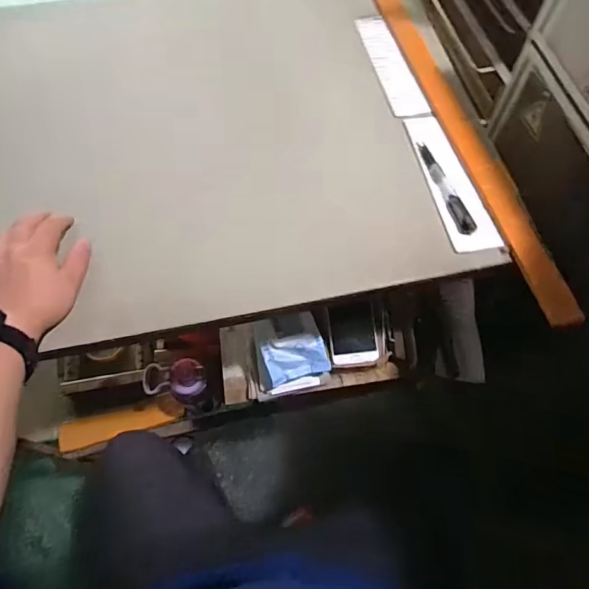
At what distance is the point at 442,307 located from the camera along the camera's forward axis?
2.276 ft

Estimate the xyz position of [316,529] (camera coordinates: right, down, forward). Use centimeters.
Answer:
(4.2, 45.1, 85.9)

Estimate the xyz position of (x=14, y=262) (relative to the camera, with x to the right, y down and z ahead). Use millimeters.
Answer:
(-294, -33, 470)

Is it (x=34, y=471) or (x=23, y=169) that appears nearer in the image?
(x=23, y=169)

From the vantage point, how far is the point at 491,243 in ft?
1.668

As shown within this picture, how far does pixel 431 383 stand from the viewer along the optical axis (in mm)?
825

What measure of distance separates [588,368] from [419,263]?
318 millimetres

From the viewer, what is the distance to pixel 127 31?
2.181 ft

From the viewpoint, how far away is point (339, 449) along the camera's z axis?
0.904 m

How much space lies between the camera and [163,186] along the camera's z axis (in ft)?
2.434

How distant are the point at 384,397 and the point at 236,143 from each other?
1.806 feet

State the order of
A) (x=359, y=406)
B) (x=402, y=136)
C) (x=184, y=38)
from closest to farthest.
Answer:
(x=402, y=136) < (x=184, y=38) < (x=359, y=406)

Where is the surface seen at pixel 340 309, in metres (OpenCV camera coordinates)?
(0.071, 0.023, 0.695)

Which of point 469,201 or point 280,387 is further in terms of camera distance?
point 280,387

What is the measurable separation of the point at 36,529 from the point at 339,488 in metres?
0.796

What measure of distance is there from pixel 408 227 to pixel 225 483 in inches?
35.76

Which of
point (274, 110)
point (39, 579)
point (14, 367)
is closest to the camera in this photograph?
point (14, 367)

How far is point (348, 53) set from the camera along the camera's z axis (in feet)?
2.446

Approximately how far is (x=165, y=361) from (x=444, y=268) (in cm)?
60.8

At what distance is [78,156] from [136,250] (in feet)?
0.530

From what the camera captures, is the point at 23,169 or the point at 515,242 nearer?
the point at 515,242

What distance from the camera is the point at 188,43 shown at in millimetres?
710

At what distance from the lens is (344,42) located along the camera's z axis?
0.742 m
